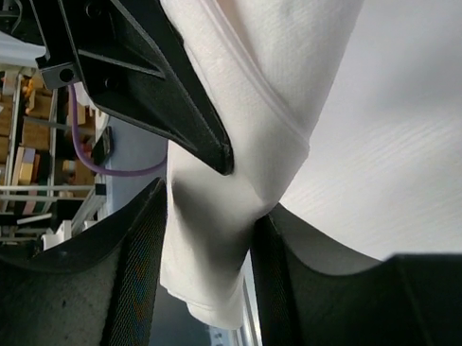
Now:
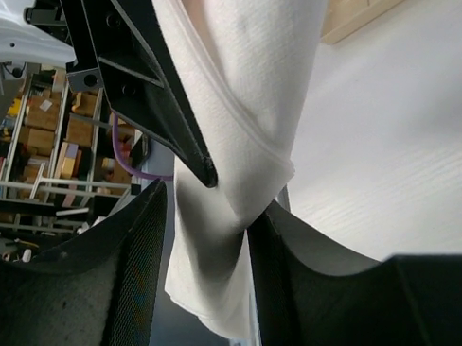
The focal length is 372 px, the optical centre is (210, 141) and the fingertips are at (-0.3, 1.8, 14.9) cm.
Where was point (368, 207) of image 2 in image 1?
[339, 185]
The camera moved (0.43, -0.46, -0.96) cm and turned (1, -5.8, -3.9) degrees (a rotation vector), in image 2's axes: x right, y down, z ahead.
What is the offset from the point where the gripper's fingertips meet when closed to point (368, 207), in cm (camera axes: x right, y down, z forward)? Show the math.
Same point in image 1: (339, 185)
Lens distortion: small
Without the rotation = (339, 185) rotated by (-1, 5.8, 3.9) degrees = (379, 204)
Shift in x = 379 − 368 = 11 px
Pixels from centre = 379 − 210 = 169 px
Depth = (focal length × move right − pixels from centre × move ahead) ÷ shift = (372 × 0.43 − 169 × (-0.96)) ÷ 11 = (159.96 − (-162.24)) ÷ 11 = 322.2 ÷ 11 = 29.3 cm
Right of the camera ≈ 12.6 cm
Down from the camera ≈ 5.3 cm
Offset = (right, down, depth) − fingertips = (12.6, 5.3, 29.3) − (-0.3, 1.8, 14.9) = (12.9, 3.5, 14.4) cm
Between the fingers? no
